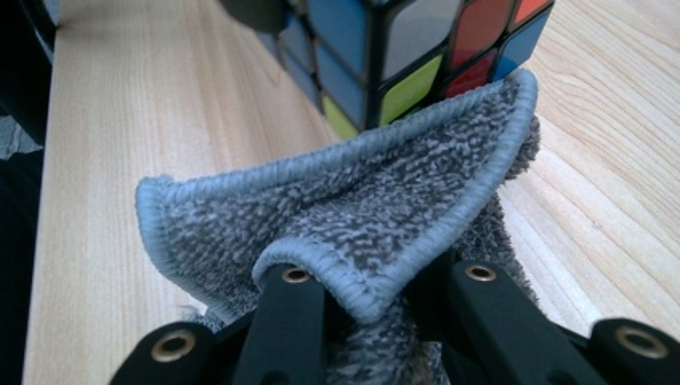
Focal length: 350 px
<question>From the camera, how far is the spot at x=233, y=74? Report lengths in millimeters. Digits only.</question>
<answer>203</answer>
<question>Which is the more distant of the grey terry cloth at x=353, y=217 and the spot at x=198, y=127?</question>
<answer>spot at x=198, y=127</answer>
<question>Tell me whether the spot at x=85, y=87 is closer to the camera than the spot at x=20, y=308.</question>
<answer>no</answer>
